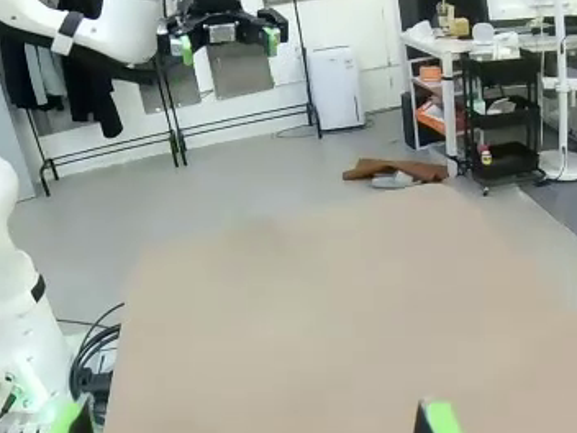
Q: Depth to pixel 563,230, please. Tell me briefly.
A: Looks like 259 centimetres.
Q: Depth to pixel 381,181, please. Tell me briefly.
A: Looks like 335 centimetres.
Q: Depth to pixel 438,82, please. Tell me briefly.
A: Looks like 321 centimetres.
Q: Depth to pixel 479,345, please. Tell me briefly.
A: Looks like 66 centimetres.
Q: Depth to pixel 312,297, please. Tell me briefly.
A: Looks like 81 centimetres.
Q: Depth to pixel 13,136, please. Tell me briefly.
A: Looks like 379 centimetres.
